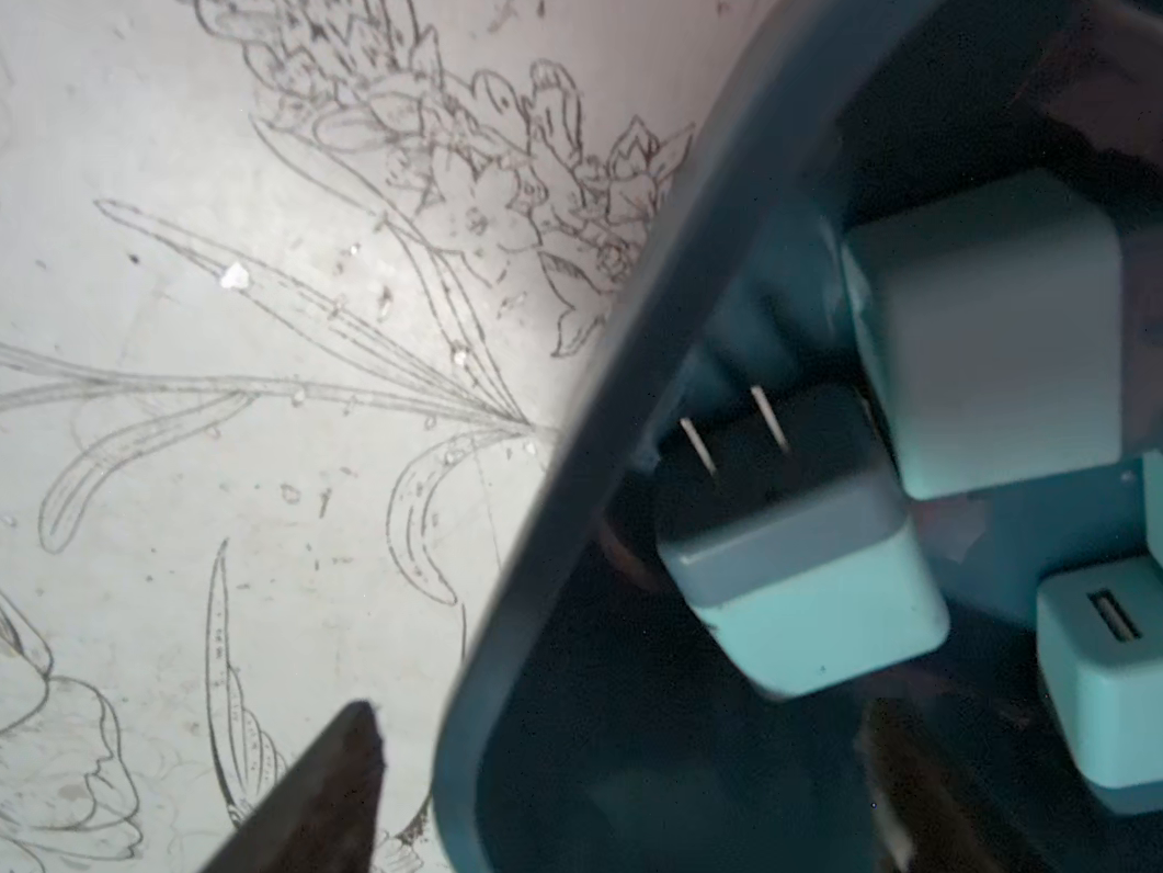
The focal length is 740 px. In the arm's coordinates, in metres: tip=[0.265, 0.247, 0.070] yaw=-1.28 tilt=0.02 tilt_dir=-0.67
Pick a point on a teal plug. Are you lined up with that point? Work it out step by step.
Teal plug: at (785, 526)
Where the gripper would land: (628, 451)
Error right in the image ≈ 0.024 m
Error up in the image ≈ 0.008 m, after correcting for the viewing angle (in raw pixels, the point is below the landing spot)
Image right, in the arm's axes = (cos(yaw), sin(yaw)) = (cos(-1.28), sin(-1.28)) = (0.287, -0.958)
Image up, in the arm's axes = (-sin(yaw), cos(yaw)) = (0.958, 0.287)
Move = error right × image right + error up × image up = 0.024 × (0.287, -0.958) + 0.008 × (0.958, 0.287) = (0.015, -0.021) m
New position = tip + move = (0.265, 0.247) + (0.015, -0.021) = (0.280, 0.226) m
Distance to move = √(0.015² + (-0.021)²) = 0.026 m
Lined up (within 0.02 m)? 0.026 ≥ 0.02, so no
